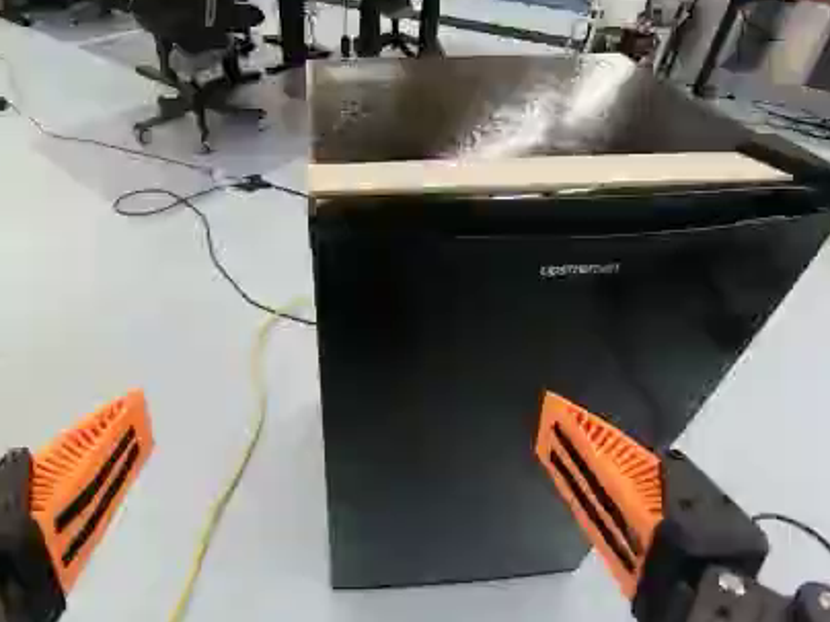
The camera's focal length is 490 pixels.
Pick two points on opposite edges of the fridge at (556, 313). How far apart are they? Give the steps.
True span ≈ 45.7 cm
Edges: (318, 328), (781, 300)
Apparent span = √((781 − 318)² + (328 − 300)²) = 464 px
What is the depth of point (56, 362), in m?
1.32
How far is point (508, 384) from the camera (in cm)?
53.3
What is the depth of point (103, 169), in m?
2.19
